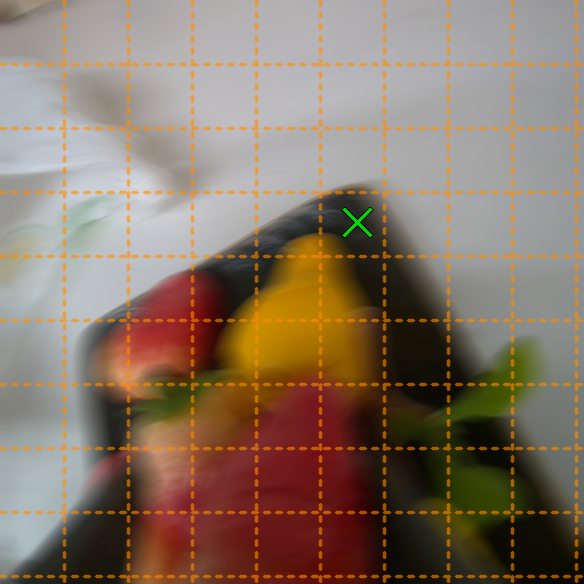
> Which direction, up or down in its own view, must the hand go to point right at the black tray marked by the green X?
Go up to aim at the black tray marked by the green X.
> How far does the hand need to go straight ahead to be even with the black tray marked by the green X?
The black tray marked by the green X: 4.6 inches.
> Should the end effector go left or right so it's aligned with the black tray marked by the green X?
Going by the photo, right.
